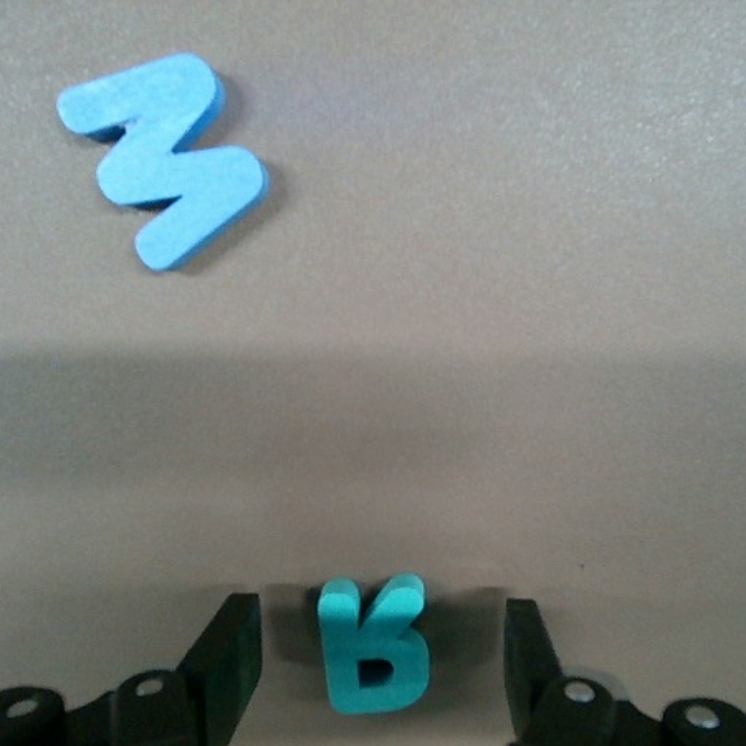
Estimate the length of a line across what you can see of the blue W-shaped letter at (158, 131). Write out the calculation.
Real size ≈ 3.5 cm
Opposite edges: (124, 72), (217, 234)
Size in the image = √((217 − 124)² + (234 − 72)²) = 187 px
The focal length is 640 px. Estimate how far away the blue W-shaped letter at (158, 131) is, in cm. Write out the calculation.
Depth = focal length × real size / size in the image = 640 × 3.5 / 187 = 12.0 cm
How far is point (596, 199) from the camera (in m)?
0.139
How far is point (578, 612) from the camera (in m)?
0.162
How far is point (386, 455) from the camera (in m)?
0.151
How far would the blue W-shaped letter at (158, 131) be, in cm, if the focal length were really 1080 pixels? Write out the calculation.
Depth = focal length × real size / size in the image = 1080 × 3.5 / 187 = 20.2 cm
